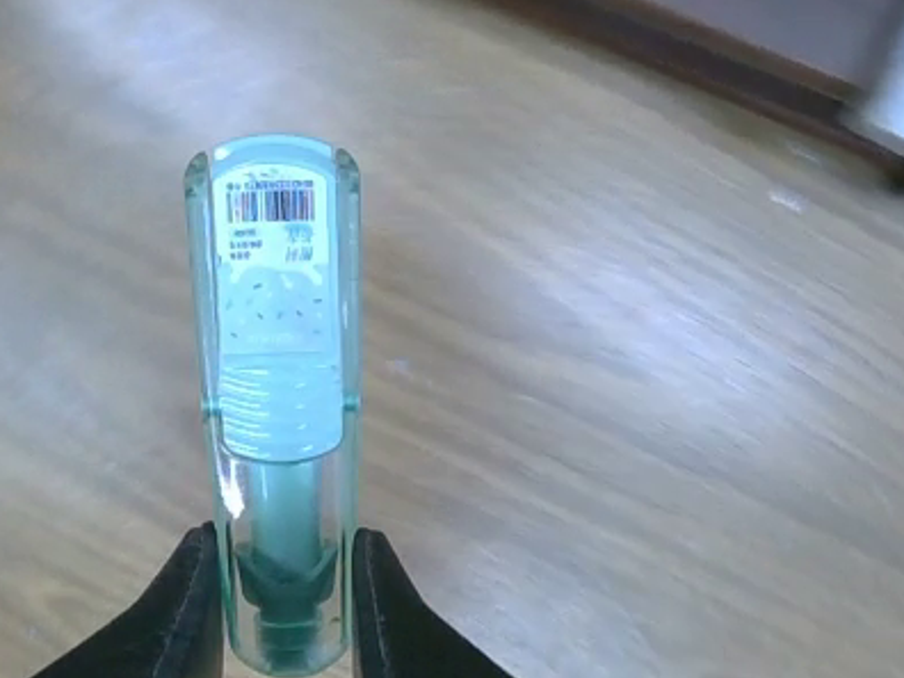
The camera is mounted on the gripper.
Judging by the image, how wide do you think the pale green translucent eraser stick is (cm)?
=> ~2.4 centimeters
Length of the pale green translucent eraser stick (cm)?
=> ~8.4 centimeters
